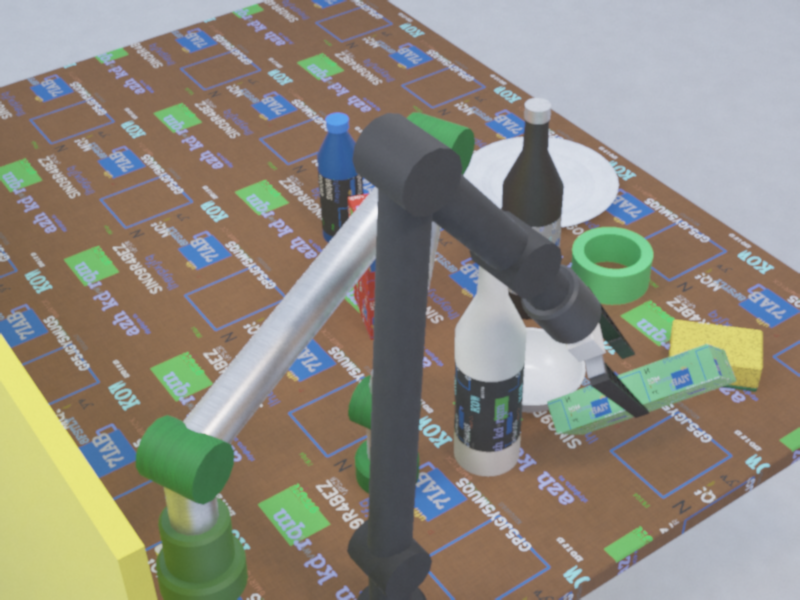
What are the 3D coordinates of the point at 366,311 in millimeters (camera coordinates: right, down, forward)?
(-43, 15, 1590)

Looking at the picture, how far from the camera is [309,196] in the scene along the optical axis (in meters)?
1.844

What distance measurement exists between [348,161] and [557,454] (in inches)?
19.41

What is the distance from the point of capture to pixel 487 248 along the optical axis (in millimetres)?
1040

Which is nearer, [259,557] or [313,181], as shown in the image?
[259,557]

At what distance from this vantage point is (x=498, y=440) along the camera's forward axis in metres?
1.386

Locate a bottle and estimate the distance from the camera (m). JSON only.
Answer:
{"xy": [489, 381], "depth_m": 1.325}

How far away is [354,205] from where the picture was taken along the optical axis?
5.074 feet

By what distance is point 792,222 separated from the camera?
3.129 m

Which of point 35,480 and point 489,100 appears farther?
point 489,100

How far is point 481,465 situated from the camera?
141.2cm

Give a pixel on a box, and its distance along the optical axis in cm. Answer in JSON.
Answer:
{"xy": [646, 388], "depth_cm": 129.6}

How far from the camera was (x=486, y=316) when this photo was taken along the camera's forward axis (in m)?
1.290

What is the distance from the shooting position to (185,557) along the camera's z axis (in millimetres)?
1066

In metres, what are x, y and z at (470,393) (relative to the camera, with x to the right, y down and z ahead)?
(0.076, 0.101, 1.347)

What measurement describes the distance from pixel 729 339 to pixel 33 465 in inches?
34.32

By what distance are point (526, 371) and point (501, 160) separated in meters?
0.456

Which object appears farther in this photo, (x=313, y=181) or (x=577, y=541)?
(x=313, y=181)

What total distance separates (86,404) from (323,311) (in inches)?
20.79
